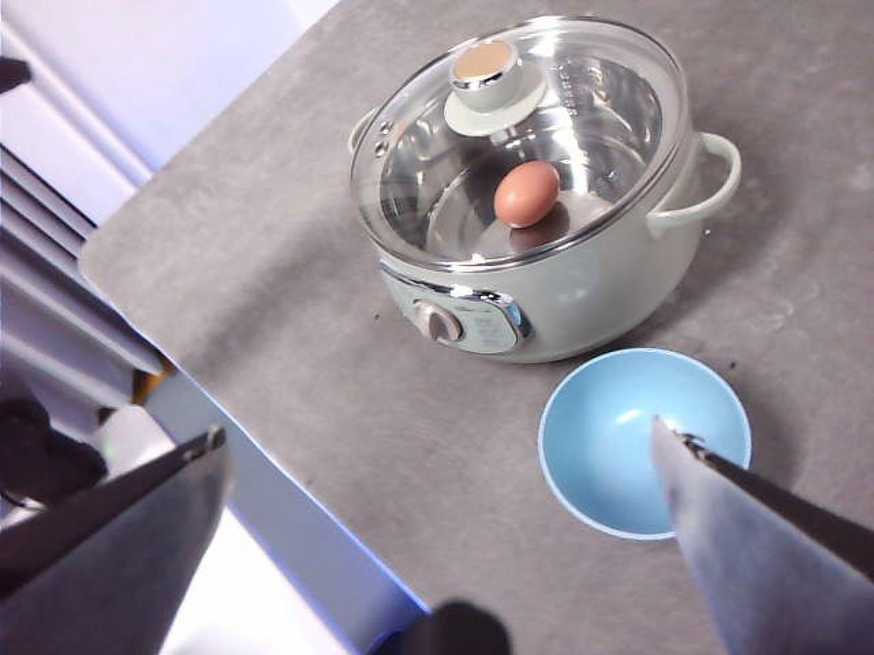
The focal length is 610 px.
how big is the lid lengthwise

Looks like 23.1 centimeters.

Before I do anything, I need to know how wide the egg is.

Somewhere near 5.7 centimeters.

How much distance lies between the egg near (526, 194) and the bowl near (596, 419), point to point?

About 17.5 centimeters, straight-line.

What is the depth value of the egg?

I'd estimate 46.5 centimeters.

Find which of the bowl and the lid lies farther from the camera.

My answer is the lid.

